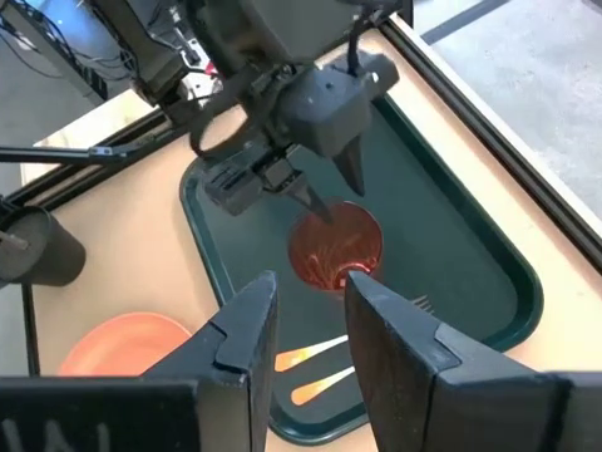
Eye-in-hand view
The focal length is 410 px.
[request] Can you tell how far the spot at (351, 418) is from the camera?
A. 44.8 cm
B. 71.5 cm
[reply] A.
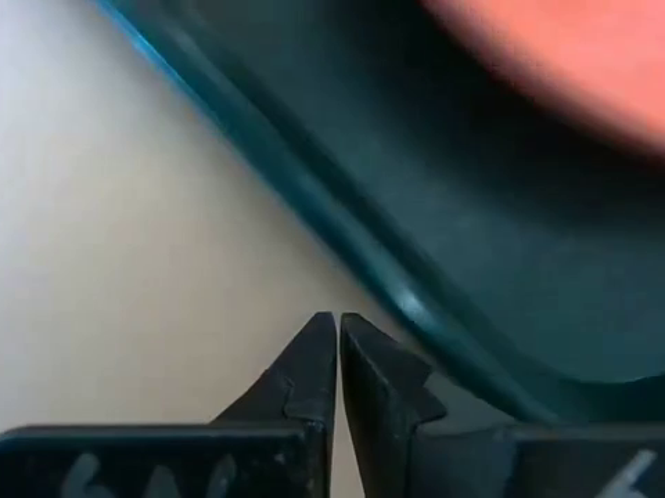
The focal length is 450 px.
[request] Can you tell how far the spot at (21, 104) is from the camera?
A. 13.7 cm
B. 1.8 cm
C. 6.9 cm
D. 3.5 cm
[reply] A.
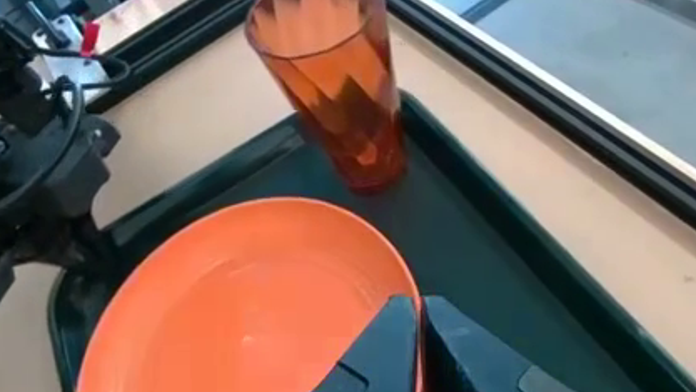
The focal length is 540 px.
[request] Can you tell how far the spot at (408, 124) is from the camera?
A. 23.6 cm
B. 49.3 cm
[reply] B.
